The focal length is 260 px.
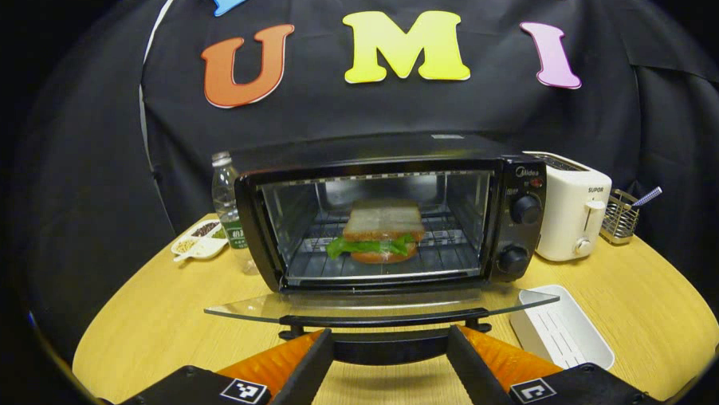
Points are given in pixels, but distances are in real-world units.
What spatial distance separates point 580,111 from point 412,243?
0.723 metres

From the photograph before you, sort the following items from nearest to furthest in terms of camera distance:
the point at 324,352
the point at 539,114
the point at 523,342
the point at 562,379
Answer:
the point at 562,379 → the point at 324,352 → the point at 523,342 → the point at 539,114

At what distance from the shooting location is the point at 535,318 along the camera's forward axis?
0.578 ft

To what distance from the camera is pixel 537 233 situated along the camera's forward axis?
230 mm

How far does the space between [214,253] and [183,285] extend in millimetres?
100

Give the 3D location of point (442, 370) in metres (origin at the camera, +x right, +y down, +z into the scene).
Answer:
(0.073, 0.179, 0.181)

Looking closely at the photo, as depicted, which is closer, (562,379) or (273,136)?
(562,379)

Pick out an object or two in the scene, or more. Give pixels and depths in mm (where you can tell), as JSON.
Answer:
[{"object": "metal utensil holder", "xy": [620, 217]}, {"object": "white ribbed tray", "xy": [560, 325], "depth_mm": 182}, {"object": "sandwich", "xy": [383, 233], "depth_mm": 295}, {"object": "water bottle", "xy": [228, 202]}, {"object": "round wooden table", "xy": [150, 313]}, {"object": "black electric oven", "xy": [521, 206], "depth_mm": 213}]

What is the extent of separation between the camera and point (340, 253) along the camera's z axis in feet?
1.039

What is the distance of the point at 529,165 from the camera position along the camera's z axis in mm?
203

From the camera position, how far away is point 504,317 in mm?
227

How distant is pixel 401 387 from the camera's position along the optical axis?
16.9cm

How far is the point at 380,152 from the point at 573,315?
28.9 centimetres

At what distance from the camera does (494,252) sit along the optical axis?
0.247 metres

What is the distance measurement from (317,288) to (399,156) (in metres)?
0.196

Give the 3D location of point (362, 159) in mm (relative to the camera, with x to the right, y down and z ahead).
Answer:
(2, -44, 230)

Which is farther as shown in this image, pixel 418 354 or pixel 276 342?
pixel 276 342

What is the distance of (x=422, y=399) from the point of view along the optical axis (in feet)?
0.503
